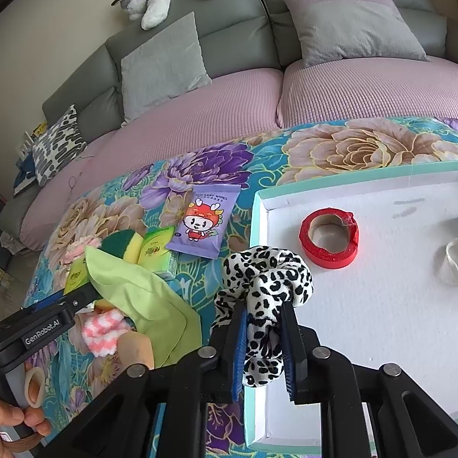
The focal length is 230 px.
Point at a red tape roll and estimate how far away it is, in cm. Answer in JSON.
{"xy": [318, 255], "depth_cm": 19.0}
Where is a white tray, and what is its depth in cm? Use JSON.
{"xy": [432, 325], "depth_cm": 13.9}
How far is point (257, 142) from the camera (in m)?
0.337
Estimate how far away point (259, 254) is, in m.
0.143
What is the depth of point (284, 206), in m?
0.246
